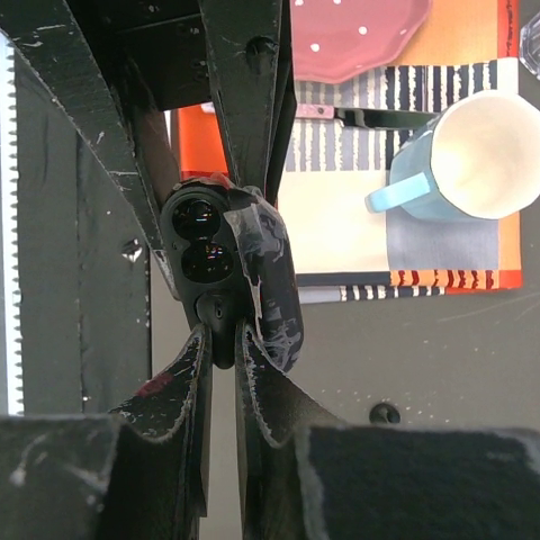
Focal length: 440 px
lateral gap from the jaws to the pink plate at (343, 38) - right: 10cm
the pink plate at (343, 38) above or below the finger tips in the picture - above
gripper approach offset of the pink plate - 32cm
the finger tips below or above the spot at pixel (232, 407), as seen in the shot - above
